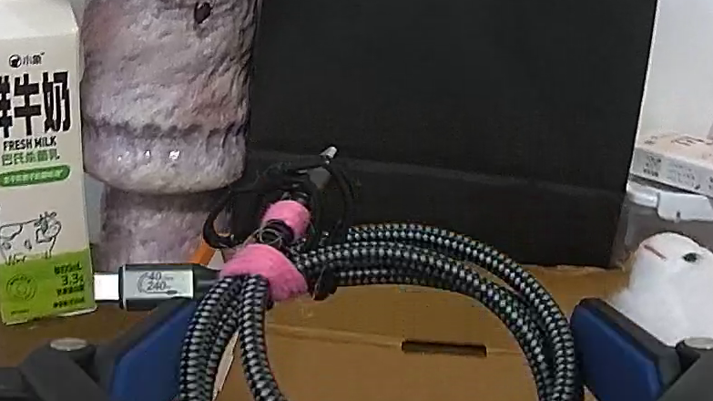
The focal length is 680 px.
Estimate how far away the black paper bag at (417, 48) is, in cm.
43.7
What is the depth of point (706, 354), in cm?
9.4
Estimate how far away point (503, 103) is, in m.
0.431
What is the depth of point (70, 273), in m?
0.428
